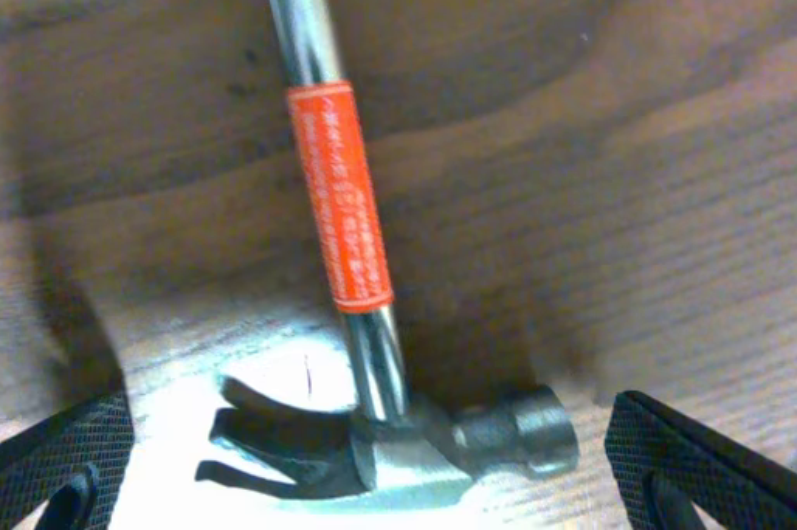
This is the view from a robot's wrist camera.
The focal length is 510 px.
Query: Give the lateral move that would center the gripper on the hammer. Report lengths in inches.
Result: 0.2in right
